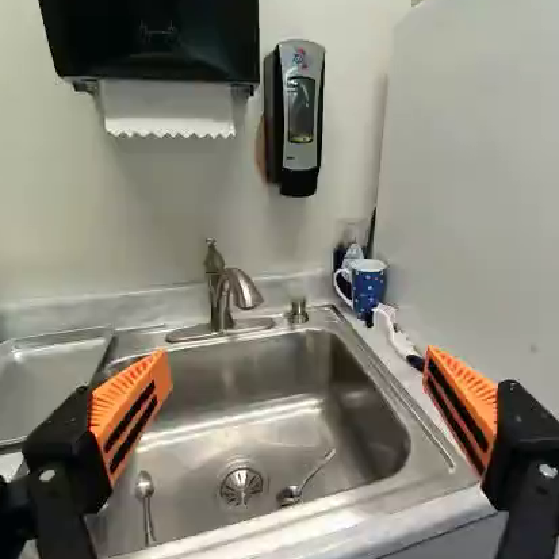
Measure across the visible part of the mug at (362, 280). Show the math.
Real size ≈ 11.4 cm
Edges: (350, 266), (380, 300)
Apparent size = √((380 − 350)² + (300 − 266)²) = 45 px
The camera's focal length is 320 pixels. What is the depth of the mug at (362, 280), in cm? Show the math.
Depth = focal length × real size ÷ apparent size = 320 × 11.4 ÷ 45 = 81.1 cm
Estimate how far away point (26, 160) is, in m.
0.645
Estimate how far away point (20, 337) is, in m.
0.732
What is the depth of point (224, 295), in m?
0.705
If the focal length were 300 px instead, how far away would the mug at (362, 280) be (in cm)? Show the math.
Depth = focal length × real size ÷ apparent size = 300 × 11.4 ÷ 45 = 76.0 cm
